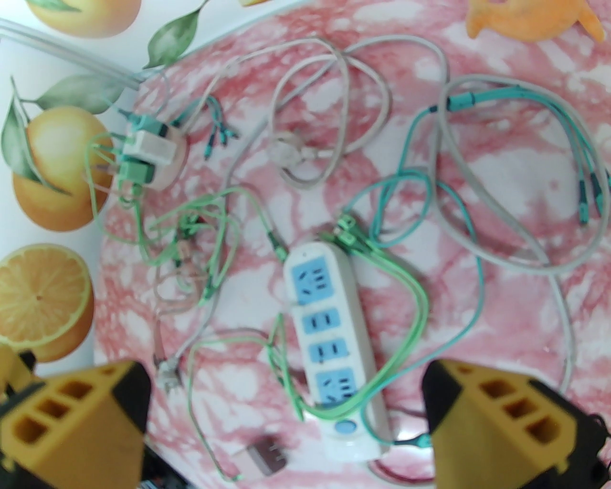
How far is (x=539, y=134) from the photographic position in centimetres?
17.8

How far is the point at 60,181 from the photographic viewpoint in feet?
1.801

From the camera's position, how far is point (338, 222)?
26.5 cm

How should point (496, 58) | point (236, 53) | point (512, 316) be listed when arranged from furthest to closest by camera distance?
point (236, 53) → point (496, 58) → point (512, 316)

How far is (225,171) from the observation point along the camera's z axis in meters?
0.374

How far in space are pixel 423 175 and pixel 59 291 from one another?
0.713 meters

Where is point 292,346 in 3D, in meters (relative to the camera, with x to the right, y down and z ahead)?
(0.006, 0.107, 0.284)

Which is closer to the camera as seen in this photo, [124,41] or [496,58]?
[496,58]

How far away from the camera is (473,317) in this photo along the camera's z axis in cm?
19.5

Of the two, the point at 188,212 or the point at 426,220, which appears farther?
the point at 188,212

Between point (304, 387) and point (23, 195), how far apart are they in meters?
0.642

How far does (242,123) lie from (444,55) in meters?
0.248

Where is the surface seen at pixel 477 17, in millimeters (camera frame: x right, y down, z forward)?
(167, -187, 185)

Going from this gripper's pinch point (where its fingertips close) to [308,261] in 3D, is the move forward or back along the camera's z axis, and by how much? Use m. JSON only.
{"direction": "forward", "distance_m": 0.165}

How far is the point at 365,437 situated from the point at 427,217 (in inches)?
7.03

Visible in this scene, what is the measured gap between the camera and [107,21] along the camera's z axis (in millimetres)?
423

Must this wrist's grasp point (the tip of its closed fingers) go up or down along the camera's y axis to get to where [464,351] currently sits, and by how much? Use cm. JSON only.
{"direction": "down", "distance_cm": 4.0}

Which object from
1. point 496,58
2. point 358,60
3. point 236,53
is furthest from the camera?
point 236,53

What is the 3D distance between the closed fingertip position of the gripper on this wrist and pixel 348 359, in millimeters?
145

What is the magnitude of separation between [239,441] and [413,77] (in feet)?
1.384

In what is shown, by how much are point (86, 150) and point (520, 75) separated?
76.4 centimetres

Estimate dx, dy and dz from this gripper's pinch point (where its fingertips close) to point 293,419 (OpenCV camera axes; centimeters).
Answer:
(0.5, 13.3, 17.8)

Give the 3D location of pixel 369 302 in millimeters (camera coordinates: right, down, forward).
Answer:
(68, 58, 249)

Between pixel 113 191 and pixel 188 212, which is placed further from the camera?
pixel 113 191

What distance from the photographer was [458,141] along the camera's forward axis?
222 millimetres

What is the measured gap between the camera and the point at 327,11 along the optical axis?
12.85 inches

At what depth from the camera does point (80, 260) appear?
601mm
